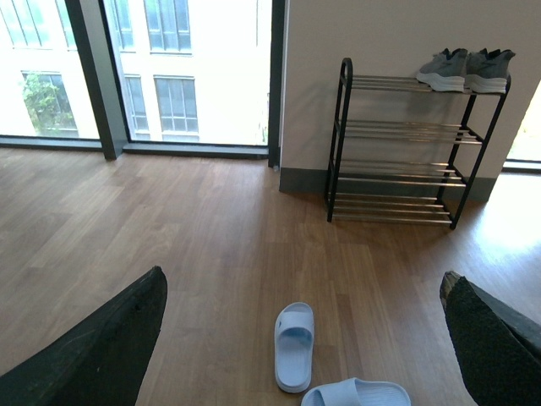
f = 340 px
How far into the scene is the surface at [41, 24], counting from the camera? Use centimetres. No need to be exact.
164 cm
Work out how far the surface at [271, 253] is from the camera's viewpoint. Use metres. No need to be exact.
1.03 m
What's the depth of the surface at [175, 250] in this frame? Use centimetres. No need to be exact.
104 cm
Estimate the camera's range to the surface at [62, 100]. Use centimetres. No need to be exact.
184 cm
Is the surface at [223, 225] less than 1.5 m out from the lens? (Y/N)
Y
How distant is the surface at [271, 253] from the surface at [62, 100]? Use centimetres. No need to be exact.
159 cm
